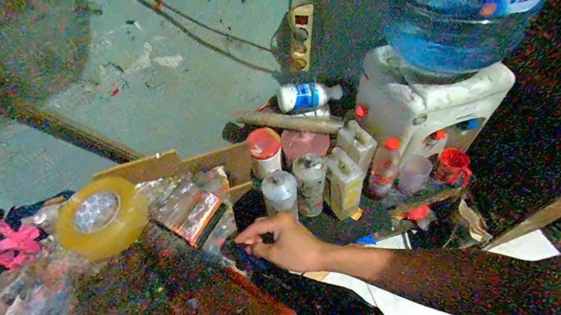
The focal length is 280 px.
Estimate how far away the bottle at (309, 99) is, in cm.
83.0
